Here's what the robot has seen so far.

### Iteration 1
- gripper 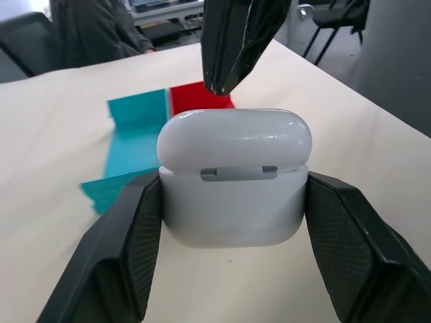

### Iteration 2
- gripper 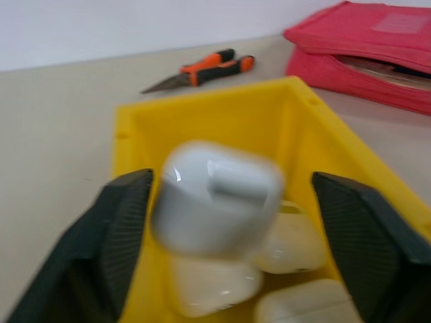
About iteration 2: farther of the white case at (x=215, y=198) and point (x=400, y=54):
point (x=400, y=54)
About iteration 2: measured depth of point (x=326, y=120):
142 mm
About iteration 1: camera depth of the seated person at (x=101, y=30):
782 mm
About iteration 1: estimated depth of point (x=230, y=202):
84 mm
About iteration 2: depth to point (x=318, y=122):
146 mm
